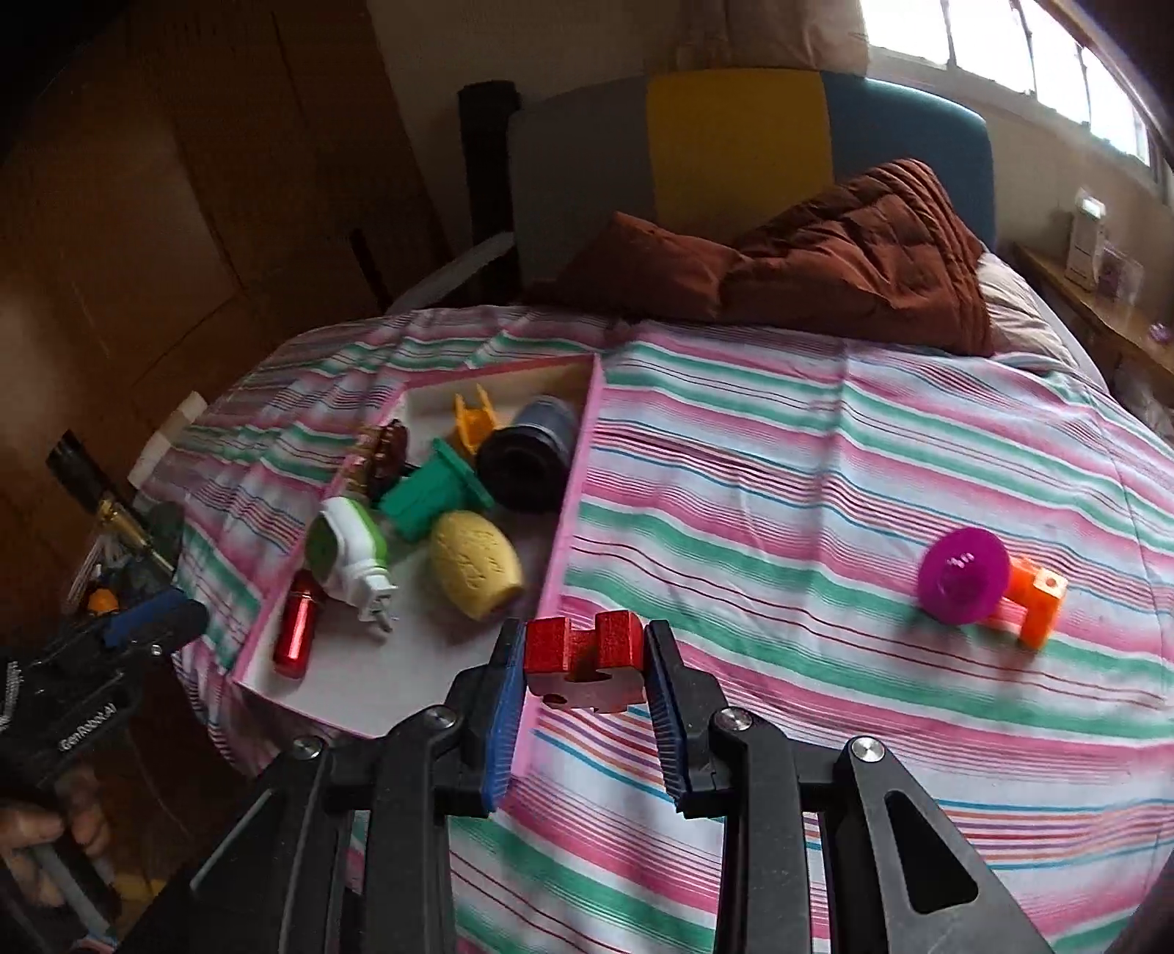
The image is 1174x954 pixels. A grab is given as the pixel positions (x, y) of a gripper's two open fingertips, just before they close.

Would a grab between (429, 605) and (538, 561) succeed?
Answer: Yes

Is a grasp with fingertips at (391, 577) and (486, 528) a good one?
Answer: No

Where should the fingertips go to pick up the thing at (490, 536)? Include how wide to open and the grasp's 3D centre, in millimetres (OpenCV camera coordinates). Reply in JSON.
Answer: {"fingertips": [[426, 595], [527, 541]], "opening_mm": 65, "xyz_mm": [-60, 31, 245]}

